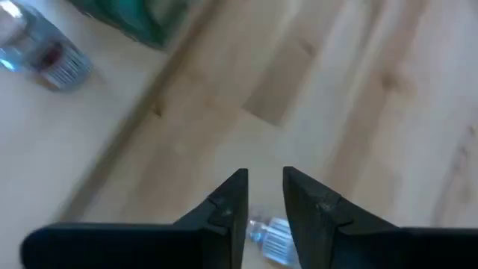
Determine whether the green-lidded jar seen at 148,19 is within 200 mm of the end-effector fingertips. yes
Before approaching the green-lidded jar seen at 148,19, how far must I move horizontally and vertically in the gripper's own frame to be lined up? left: 76 mm, then up: 76 mm
